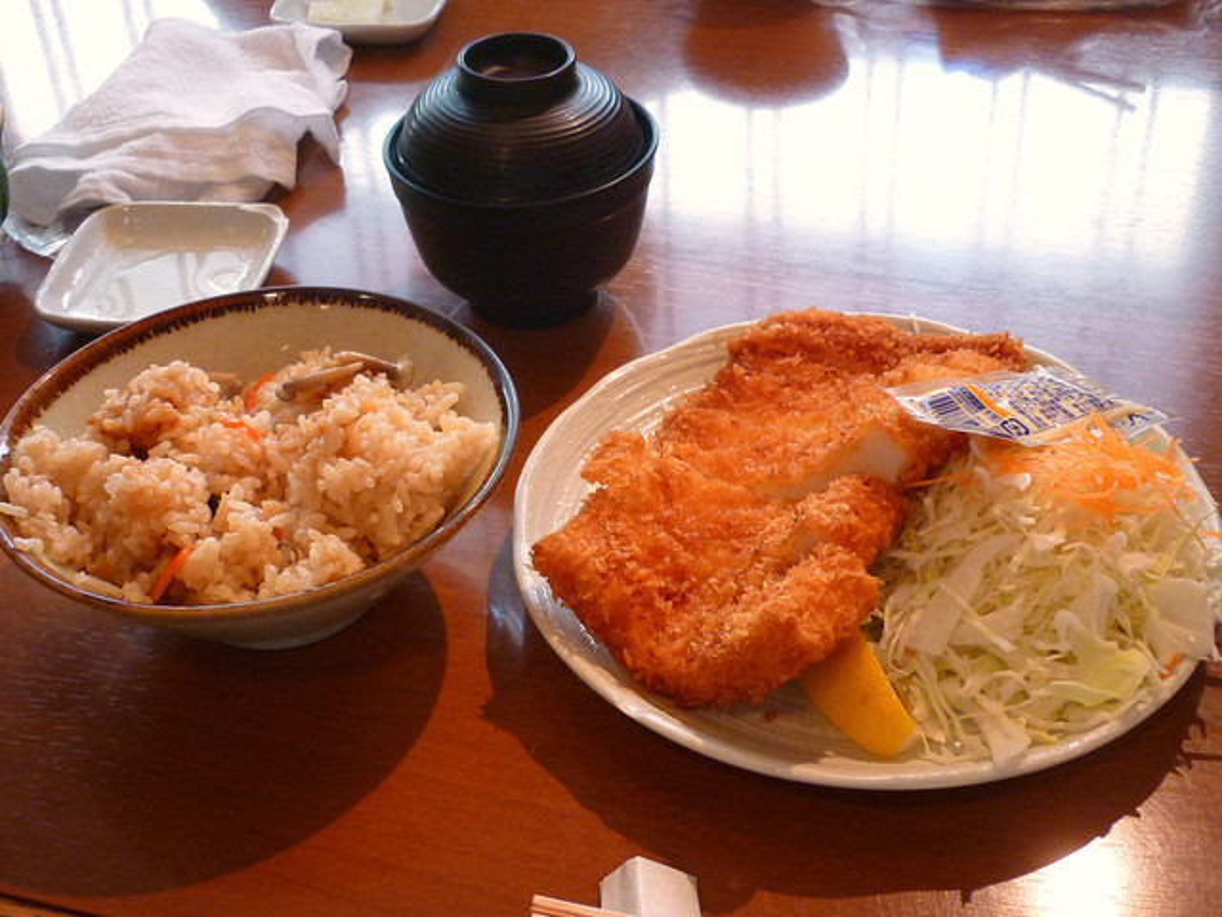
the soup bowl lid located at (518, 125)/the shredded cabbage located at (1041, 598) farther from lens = the soup bowl lid
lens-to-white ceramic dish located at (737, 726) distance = 529 mm
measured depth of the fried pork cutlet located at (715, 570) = 558 mm
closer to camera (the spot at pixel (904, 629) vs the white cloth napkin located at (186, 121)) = the spot at pixel (904, 629)
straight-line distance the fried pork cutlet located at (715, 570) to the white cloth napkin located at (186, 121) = 441 mm
